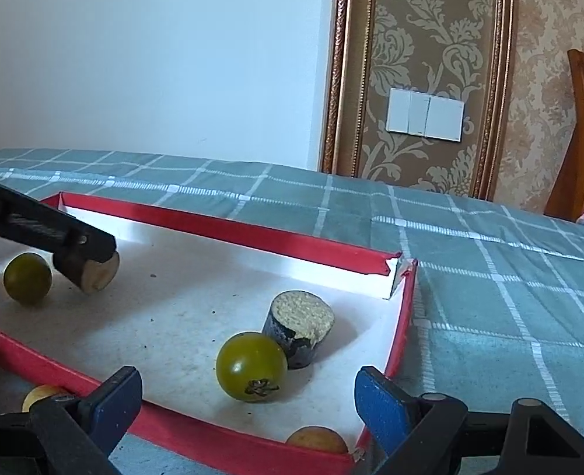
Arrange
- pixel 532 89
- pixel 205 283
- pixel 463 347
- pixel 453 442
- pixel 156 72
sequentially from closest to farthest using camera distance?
1. pixel 453 442
2. pixel 463 347
3. pixel 205 283
4. pixel 156 72
5. pixel 532 89

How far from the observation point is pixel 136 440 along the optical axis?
0.558 ft

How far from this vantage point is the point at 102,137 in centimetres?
86.3

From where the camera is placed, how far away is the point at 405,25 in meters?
0.774

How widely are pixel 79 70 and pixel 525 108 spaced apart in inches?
40.06

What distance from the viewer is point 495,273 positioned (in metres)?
0.387

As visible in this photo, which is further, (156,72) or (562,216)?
(562,216)

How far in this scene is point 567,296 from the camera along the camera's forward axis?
358 millimetres

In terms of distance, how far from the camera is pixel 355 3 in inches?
29.11

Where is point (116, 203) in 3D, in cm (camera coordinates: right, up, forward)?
(-15.2, 3.1, 35.9)

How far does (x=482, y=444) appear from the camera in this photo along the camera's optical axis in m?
0.082

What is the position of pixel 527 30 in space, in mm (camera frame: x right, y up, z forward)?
(569, 499, 848)

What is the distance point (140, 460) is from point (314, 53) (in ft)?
2.793

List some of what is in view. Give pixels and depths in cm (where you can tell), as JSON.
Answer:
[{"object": "green fruit", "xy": [27, 278], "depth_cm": 24.0}, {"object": "pale fruit", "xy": [44, 395]}]

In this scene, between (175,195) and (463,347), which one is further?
(175,195)

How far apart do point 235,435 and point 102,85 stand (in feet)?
2.849

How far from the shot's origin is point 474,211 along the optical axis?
0.563 m

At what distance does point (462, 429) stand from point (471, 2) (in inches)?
36.98
